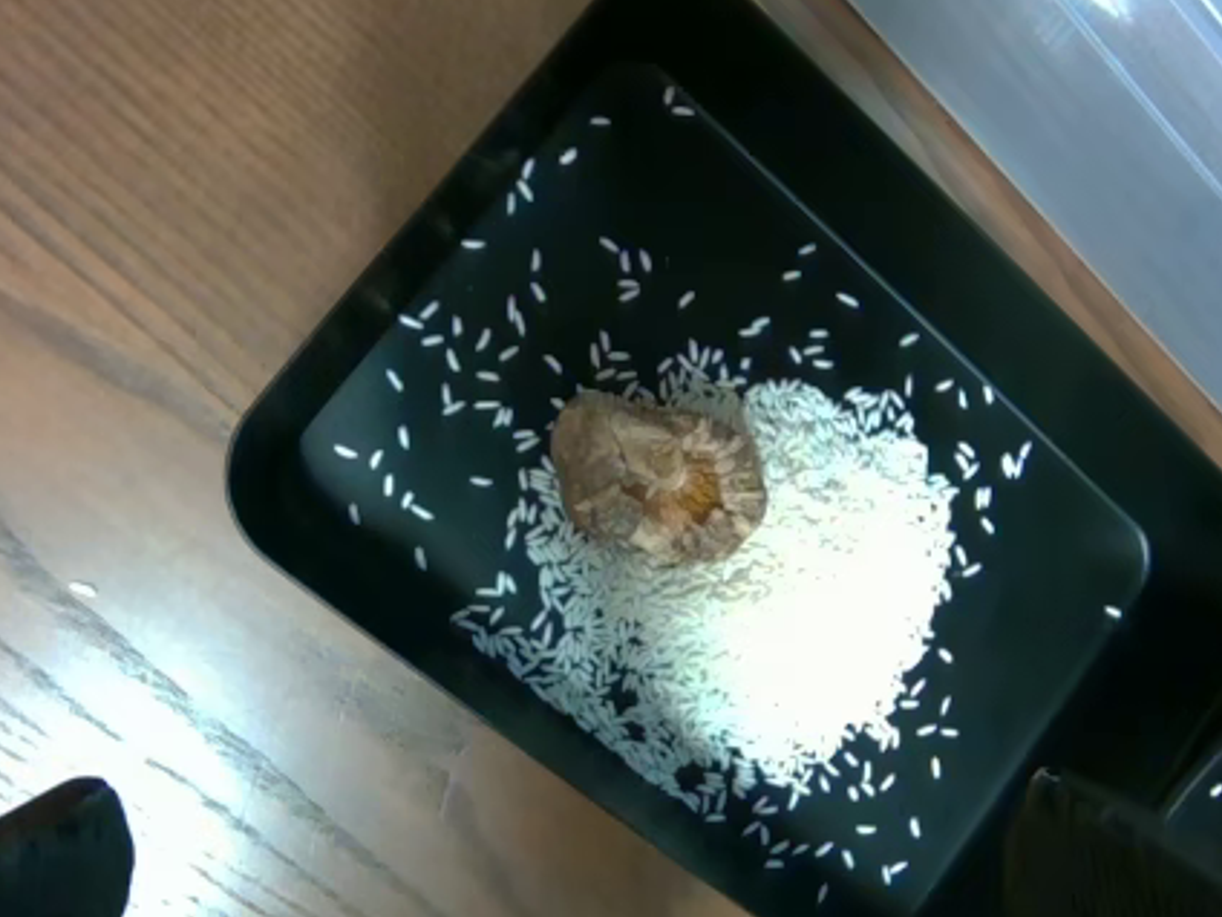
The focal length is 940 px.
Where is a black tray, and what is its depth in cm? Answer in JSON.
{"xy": [716, 185], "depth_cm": 28.2}
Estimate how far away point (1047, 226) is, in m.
0.310
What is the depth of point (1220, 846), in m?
0.330
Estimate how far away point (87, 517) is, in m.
0.250
